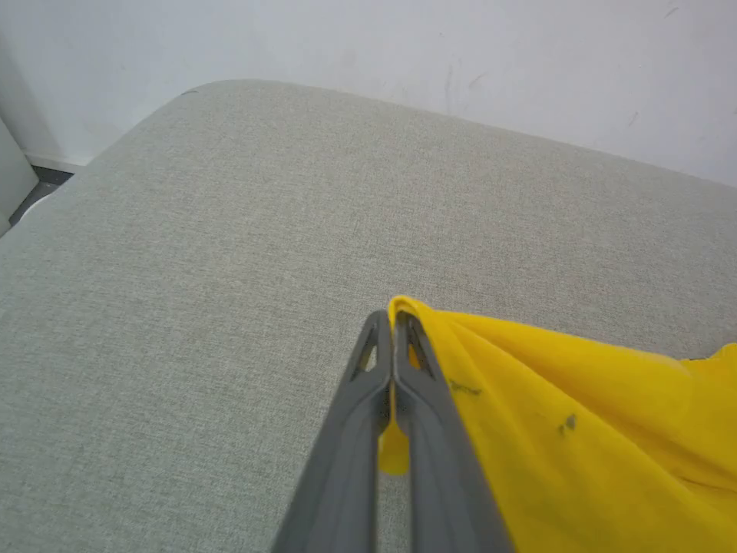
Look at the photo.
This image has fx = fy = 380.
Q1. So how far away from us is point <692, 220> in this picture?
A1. 29.2 cm

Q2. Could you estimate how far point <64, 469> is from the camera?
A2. 16.4 cm

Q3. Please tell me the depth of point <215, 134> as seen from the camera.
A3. 34.1 cm

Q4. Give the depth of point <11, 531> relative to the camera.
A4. 14.9 cm

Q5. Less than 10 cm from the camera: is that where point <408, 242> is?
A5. nope

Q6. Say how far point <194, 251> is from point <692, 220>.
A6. 39.0 cm

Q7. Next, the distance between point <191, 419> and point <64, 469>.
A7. 5.1 cm

